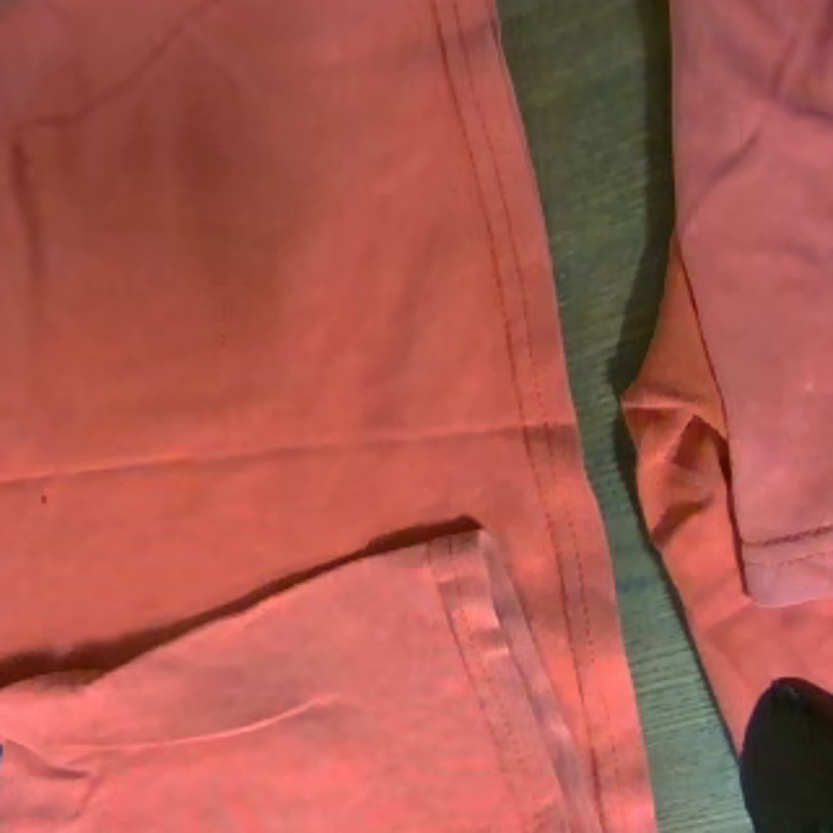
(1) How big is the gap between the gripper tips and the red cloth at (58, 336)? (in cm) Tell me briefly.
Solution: Something like 20.2 centimetres.
